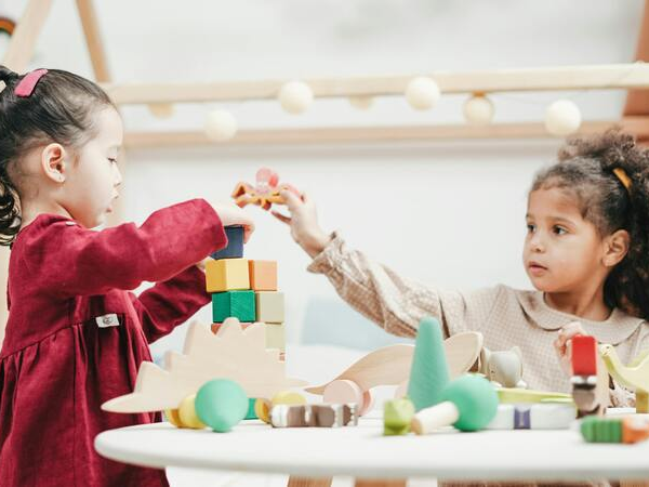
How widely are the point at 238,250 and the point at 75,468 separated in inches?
10.6

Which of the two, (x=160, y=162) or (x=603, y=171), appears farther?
(x=160, y=162)

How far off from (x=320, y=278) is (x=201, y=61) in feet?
1.89

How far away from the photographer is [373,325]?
1941 mm

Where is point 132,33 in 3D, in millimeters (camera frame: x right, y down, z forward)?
(-450, -493, 2230)

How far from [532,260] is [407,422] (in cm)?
82

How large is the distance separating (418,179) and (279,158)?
31cm

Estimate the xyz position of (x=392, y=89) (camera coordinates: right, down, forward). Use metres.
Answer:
(0.11, -0.26, 1.63)

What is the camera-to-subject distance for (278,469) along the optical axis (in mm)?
552

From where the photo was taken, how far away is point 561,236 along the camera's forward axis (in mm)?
1462

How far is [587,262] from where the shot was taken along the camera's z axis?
1.47 meters

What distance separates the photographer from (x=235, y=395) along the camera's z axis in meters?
0.75

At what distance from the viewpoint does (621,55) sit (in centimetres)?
206

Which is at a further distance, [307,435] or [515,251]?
[515,251]

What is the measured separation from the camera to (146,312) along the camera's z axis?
113 cm

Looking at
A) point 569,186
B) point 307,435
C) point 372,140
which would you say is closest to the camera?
point 307,435

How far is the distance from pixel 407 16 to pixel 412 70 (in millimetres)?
120

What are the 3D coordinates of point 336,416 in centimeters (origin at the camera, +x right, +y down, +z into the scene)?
(1, 14, 78)

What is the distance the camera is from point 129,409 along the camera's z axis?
0.76 metres

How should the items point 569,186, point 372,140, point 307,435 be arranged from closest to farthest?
1. point 307,435
2. point 569,186
3. point 372,140

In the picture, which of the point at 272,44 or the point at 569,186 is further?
the point at 272,44

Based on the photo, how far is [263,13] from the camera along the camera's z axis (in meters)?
2.19

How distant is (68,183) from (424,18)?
4.23 feet
